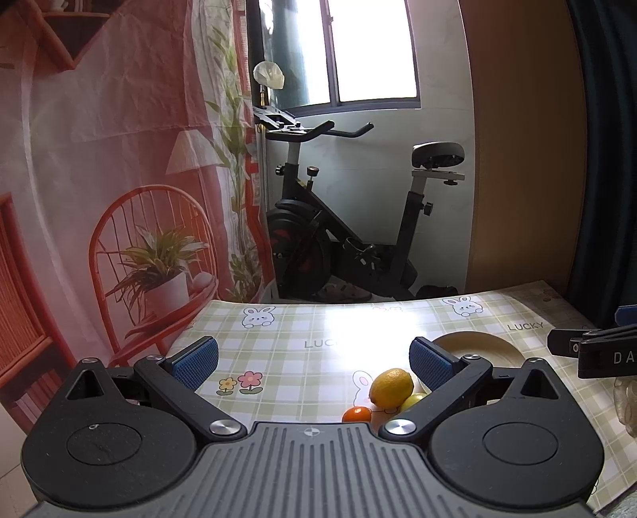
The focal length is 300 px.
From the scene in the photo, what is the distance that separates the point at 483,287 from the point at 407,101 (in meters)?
1.033

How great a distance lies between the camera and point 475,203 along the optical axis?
0.672 m

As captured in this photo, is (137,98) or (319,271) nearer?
(137,98)

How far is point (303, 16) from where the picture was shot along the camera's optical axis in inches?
52.71

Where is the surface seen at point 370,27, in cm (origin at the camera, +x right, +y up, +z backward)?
(31.4, 131.9, -121.5)

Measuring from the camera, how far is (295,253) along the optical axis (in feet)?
4.681

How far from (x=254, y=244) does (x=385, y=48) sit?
124.2 cm

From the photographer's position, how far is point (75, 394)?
0.065 metres

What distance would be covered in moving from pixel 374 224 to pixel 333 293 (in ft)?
1.351

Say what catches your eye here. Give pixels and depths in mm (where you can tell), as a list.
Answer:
- checked tablecloth (279, 343): 558 mm
- apple (414, 401)
- lemon (391, 387): 369 mm

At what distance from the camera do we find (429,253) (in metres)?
1.447

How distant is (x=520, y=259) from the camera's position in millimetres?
657

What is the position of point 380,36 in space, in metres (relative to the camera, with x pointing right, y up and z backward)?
(0.364, 1.248, -1.216)

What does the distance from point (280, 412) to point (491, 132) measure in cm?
74.6

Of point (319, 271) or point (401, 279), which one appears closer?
point (401, 279)

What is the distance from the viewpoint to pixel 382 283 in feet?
4.196

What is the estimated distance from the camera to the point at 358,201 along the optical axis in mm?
1505

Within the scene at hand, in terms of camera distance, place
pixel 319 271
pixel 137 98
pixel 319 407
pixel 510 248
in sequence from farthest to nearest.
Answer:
pixel 319 271, pixel 510 248, pixel 137 98, pixel 319 407
